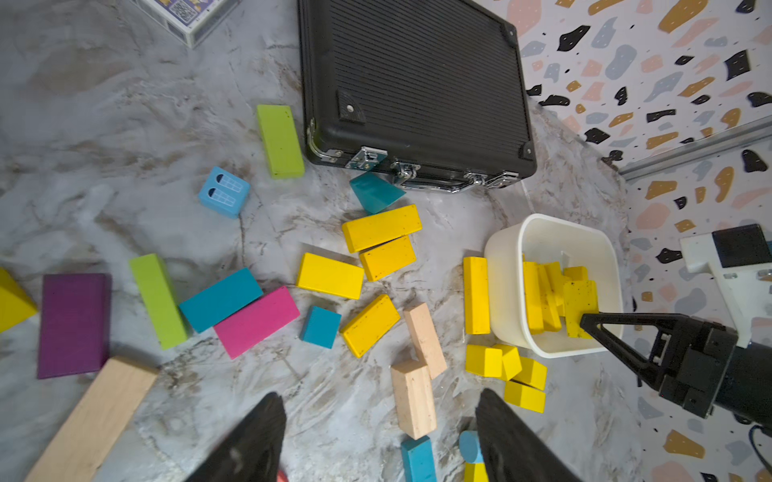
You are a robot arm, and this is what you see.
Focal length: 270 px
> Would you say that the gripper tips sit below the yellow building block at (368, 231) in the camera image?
yes
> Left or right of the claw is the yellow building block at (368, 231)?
left
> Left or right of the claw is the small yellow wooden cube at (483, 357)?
right
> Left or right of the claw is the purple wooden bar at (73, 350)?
left
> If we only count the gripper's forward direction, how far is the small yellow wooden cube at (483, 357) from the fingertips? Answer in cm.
16.6
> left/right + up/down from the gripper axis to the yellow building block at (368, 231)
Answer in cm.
1.3 to the left, then 2.2 down
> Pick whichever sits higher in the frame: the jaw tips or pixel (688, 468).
the jaw tips
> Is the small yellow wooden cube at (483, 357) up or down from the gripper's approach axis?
down
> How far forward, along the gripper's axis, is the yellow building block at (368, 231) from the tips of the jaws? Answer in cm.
19.4
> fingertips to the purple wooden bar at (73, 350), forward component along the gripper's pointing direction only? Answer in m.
0.062
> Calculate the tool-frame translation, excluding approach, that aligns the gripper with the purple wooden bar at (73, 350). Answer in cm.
19.2 to the left, then 4.0 down
